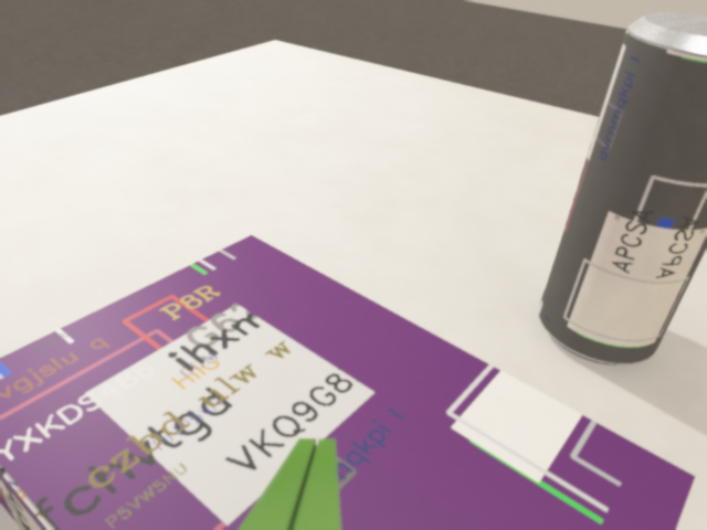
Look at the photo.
Prompt: how far is the hand from the can at the finger tips
Use inches.
Response: 5.9

Prompt: How far left or right, up or down, and forward or back must the fingertips move to reach the spot at column 188, row 327? Use inches.
Response: 2.0 to the left, 0.4 up, 2.9 forward

Prompt: Please tell me the depth of the book as seen from the camera. Use inches.
Response: 7.4

